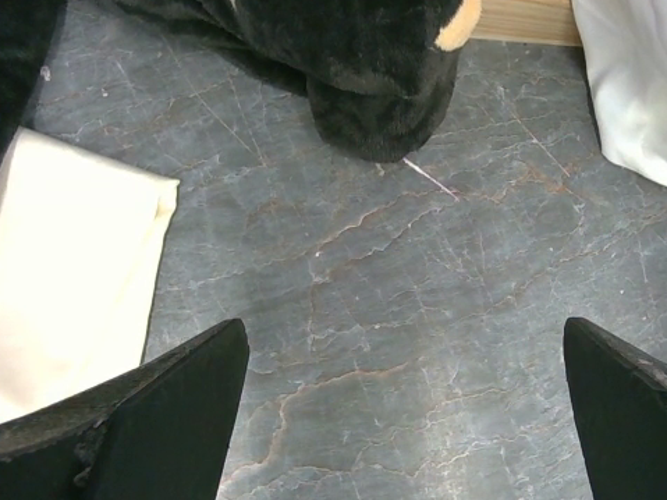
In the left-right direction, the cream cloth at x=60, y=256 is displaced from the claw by 19 cm left.
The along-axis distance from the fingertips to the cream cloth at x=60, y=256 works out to 11 cm.
